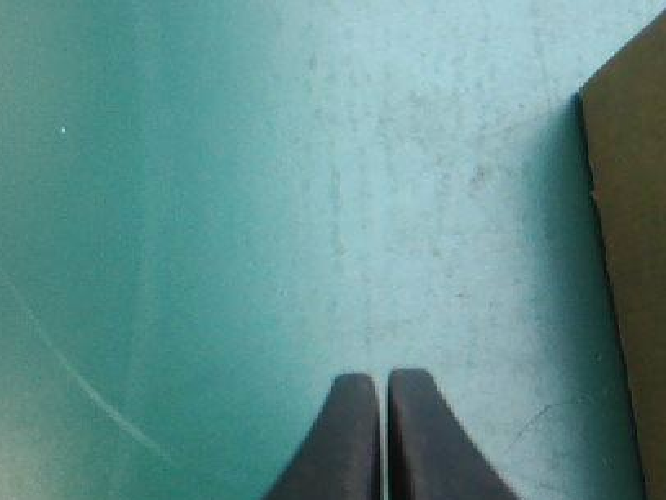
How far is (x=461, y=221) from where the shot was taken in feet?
0.96

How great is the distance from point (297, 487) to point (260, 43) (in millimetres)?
239

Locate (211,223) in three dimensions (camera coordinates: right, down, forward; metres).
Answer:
(-0.043, -0.010, 0.286)

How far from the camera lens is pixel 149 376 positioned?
274 mm

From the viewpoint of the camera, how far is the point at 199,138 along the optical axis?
291 millimetres

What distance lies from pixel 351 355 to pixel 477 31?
13.4 cm

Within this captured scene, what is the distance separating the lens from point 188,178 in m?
0.29

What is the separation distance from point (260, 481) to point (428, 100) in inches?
5.85

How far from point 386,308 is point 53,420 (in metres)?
0.12

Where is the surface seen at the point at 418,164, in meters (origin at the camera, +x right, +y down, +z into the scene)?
(0.032, -0.032, 0.297)

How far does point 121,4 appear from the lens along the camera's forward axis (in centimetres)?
30.0

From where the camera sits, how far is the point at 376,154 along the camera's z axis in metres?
0.30

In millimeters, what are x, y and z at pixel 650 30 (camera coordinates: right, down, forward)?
(104, -72, 259)

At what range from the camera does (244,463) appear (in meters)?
0.27

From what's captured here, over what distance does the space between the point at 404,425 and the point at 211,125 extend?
0.21 m

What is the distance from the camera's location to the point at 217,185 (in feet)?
0.95

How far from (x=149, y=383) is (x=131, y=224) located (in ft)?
0.18

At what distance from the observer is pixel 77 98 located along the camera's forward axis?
0.29 meters
